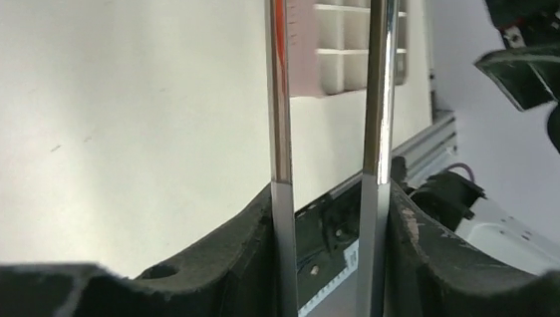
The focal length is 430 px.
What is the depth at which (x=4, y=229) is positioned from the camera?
0.30 metres

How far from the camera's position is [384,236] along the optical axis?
106mm

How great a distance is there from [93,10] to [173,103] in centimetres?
9.2

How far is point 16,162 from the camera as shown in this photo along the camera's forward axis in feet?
0.99

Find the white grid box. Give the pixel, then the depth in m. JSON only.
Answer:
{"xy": [346, 8], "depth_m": 0.438}

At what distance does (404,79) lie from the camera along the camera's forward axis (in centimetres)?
53.4

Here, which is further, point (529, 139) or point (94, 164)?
point (529, 139)

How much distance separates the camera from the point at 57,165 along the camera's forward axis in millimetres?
320

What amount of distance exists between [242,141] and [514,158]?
0.56 m

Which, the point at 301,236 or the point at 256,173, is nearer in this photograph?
the point at 256,173

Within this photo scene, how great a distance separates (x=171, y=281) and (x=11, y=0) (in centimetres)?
28.9

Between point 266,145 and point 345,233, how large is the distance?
7.37 inches

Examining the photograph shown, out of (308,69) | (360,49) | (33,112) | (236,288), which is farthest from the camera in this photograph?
(360,49)

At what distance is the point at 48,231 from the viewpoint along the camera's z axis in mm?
324

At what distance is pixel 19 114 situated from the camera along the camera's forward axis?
29.9 centimetres

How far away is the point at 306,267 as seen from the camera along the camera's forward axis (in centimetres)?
52.4

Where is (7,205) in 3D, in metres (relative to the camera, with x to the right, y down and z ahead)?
(-0.174, 0.030, 0.304)

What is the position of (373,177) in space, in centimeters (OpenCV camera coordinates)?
(2.4, 0.5, 10.9)
